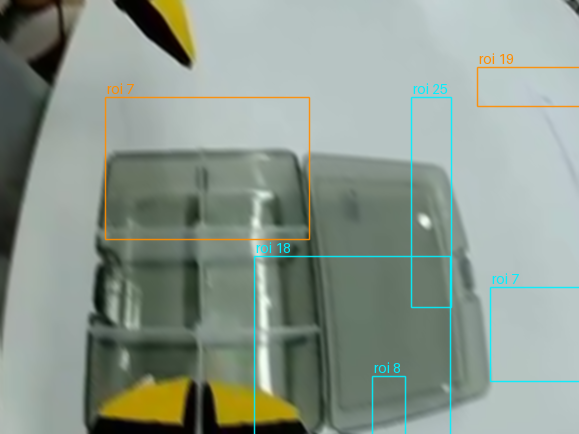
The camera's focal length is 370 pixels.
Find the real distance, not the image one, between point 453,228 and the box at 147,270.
The distance from point 453,228 to the box at 147,270 is 20.7 centimetres.
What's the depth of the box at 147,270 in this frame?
The camera sees the box at 147,270 at a depth of 21.9 centimetres.
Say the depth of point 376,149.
Point 376,149 sits 29.7 centimetres from the camera.
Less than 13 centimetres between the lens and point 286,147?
No
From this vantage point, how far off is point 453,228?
Point 453,228 lies at roughly 24.4 centimetres from the camera.
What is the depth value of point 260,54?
Along the camera's viewing axis, point 260,54 is 32.6 centimetres out.
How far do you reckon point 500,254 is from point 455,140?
The real-world distance between point 500,254 and point 455,140 is approximately 11.2 centimetres.
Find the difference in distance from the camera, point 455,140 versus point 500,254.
The offset in depth of point 455,140 relative to point 500,254 is 4.5 centimetres.
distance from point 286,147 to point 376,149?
Going straight from point 286,147 to point 376,149 covers 7.6 centimetres.
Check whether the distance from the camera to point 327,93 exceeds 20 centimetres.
Yes
